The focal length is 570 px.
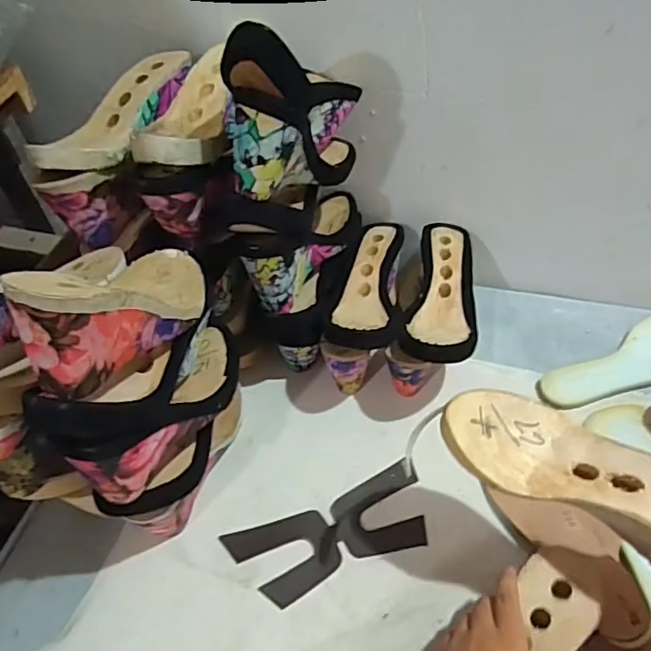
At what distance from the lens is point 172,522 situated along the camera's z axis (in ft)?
1.870

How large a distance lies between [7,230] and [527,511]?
0.841m

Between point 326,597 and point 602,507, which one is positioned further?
point 326,597

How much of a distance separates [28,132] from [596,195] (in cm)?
74.2

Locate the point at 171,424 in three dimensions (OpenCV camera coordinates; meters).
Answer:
(-0.133, 0.086, 0.494)

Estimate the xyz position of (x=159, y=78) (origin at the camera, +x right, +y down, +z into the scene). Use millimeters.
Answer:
(-174, -259, 599)

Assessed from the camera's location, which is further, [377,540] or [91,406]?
[377,540]

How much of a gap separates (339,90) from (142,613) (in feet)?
1.796

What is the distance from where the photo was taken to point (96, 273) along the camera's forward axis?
529mm

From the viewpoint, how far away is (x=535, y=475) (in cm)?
44.8

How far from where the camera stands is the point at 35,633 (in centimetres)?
54.7

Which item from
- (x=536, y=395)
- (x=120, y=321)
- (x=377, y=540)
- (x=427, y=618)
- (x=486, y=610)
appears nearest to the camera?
(x=120, y=321)

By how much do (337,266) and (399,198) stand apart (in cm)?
12.2

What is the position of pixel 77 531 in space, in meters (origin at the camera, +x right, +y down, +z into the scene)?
(-0.262, 0.219, 0.604)

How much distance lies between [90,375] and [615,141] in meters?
0.546

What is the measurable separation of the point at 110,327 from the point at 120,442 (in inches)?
4.14

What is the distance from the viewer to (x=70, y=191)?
0.513 m

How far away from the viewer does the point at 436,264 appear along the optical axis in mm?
696

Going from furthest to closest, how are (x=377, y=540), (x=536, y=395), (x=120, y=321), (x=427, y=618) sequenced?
(x=536, y=395)
(x=377, y=540)
(x=427, y=618)
(x=120, y=321)

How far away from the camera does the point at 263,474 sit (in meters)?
0.647

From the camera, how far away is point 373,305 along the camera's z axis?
0.668m

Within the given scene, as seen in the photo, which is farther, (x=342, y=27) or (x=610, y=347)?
(x=610, y=347)

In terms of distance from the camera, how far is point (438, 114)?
2.072 ft
